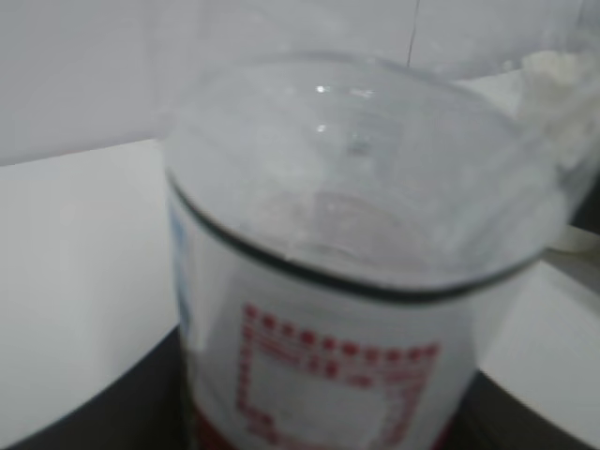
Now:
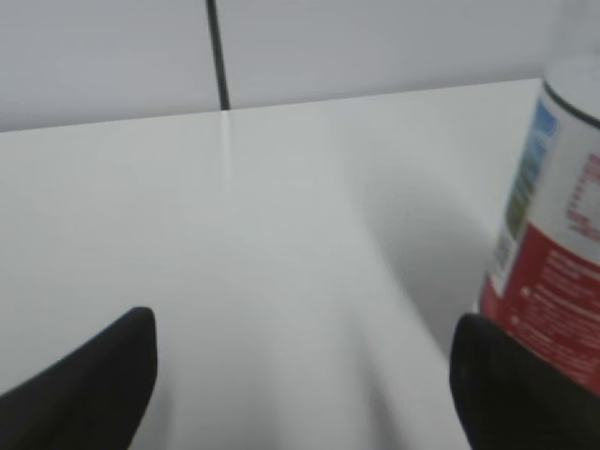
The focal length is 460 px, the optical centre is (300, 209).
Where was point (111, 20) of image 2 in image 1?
out of view
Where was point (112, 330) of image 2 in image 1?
on the gripper
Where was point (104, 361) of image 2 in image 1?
on the gripper
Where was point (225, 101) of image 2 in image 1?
out of view
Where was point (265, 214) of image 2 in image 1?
out of view
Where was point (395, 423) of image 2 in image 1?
out of view
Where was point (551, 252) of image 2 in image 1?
out of view
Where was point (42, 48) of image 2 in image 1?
out of view
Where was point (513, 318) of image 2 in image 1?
out of view
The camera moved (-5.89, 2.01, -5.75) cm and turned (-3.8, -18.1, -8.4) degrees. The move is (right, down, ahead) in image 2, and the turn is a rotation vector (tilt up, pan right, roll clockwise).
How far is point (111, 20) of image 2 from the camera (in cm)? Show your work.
Same point in image 1: out of view, so can't triangulate
Depth ≈ 34.9 cm
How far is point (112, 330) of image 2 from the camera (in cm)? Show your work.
Same point in image 1: it moves with the camera, so can't triangulate
Depth ≈ 10.2 cm
